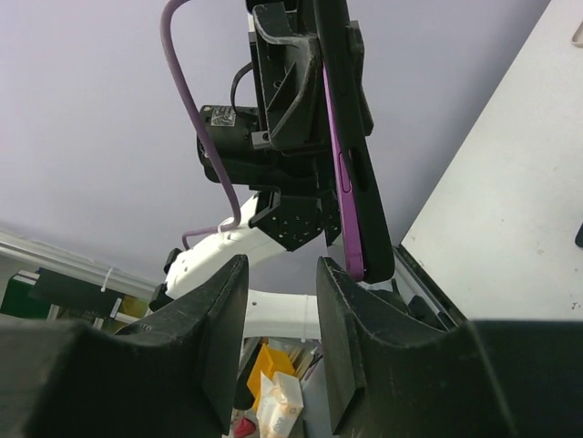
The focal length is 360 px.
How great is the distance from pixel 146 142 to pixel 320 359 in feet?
2.059

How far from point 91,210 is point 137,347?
763mm

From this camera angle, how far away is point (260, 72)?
23.9cm

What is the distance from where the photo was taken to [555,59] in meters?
0.554

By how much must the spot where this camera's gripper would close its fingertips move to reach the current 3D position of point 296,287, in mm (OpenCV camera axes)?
(19, 145, 691)

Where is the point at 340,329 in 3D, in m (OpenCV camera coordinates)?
(0.012, 0.027, 0.085)

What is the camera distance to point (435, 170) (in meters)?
0.763

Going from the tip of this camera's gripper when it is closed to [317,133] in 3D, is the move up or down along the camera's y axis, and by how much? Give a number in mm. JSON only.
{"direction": "up", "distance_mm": 69}

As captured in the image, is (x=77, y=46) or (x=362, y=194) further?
(x=77, y=46)

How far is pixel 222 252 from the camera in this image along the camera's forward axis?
410mm

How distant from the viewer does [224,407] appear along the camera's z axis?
0.092m

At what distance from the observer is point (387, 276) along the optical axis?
0.161 meters

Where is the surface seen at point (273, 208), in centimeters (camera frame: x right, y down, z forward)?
(-1.5, -0.9, 35.1)

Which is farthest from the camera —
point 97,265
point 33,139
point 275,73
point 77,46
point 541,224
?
point 97,265

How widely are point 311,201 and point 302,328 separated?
24.5cm

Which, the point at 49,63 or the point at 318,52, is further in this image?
the point at 49,63

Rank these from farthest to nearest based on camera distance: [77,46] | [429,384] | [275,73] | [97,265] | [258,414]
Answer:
[258,414]
[97,265]
[77,46]
[275,73]
[429,384]

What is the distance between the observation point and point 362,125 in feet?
0.505

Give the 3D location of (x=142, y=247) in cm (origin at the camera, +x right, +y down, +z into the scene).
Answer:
(-30.8, 6.3, 74.9)

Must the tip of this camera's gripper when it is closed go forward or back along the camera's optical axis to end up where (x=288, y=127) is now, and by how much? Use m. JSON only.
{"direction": "forward", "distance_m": 0.054}

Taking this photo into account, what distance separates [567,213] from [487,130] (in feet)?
0.803

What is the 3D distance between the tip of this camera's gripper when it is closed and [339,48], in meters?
0.093

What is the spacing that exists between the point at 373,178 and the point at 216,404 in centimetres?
10.9

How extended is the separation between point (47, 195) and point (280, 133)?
666mm

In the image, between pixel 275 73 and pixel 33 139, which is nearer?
pixel 275 73

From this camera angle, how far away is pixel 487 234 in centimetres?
55.1

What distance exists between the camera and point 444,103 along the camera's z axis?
0.711 m
